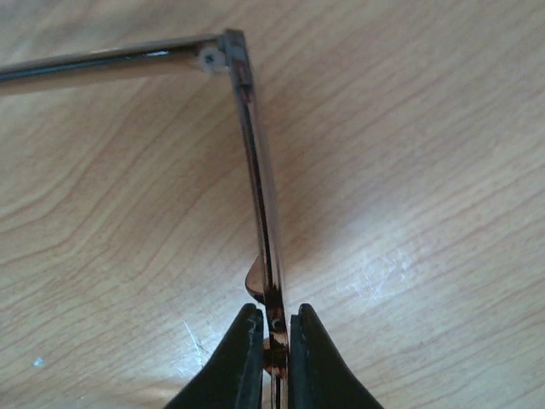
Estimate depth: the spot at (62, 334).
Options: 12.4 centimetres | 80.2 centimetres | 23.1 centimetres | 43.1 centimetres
12.4 centimetres
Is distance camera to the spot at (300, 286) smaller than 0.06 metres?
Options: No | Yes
No
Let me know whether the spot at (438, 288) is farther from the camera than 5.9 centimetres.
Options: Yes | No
Yes
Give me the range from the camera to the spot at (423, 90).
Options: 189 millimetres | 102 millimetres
102 millimetres
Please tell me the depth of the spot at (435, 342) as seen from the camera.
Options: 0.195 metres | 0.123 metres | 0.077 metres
0.123 metres
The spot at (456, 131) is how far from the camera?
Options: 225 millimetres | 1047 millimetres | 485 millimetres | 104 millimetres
104 millimetres
